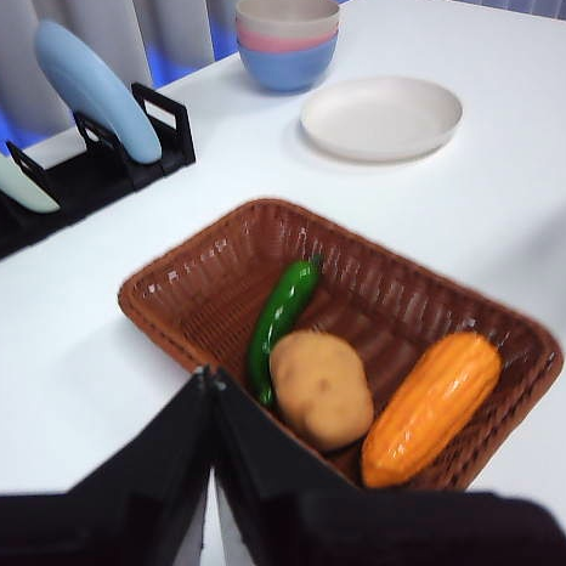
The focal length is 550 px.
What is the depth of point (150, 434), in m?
0.10
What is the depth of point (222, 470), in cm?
10.2
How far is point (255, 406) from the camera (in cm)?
10.7
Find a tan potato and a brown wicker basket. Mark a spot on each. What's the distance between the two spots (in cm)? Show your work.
Tan potato: at (318, 378), depth ≈ 36.1 cm
Brown wicker basket: at (197, 298), depth ≈ 49.9 cm
Difference in the image plane ≈ 9.5 cm
Depth difference = 49.9 - 36.1 = 13.8 cm
Distance = √(difference in the image plane² + depth difference²) = √(9.5² + 13.8²) = 16.8 cm
